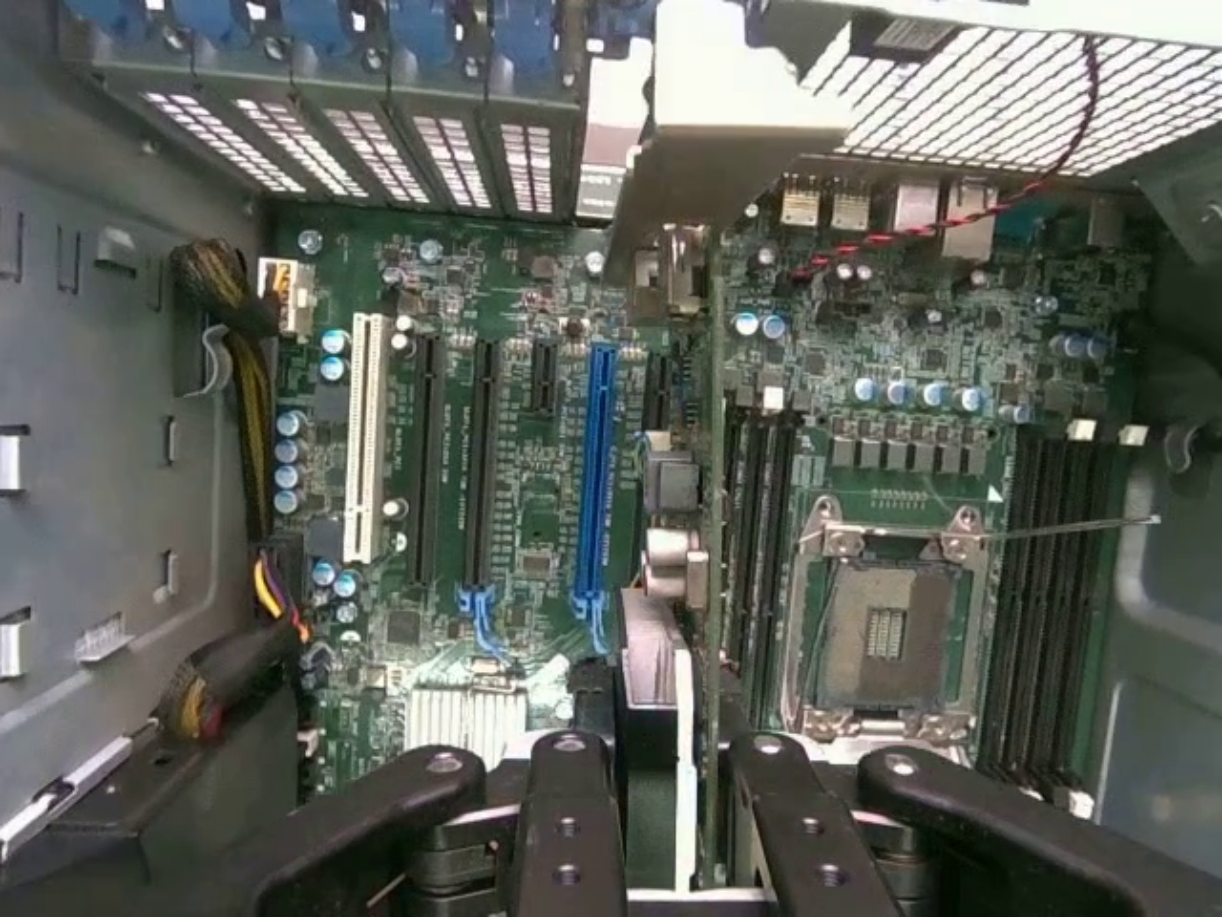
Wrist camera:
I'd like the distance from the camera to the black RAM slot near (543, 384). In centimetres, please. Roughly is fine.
26
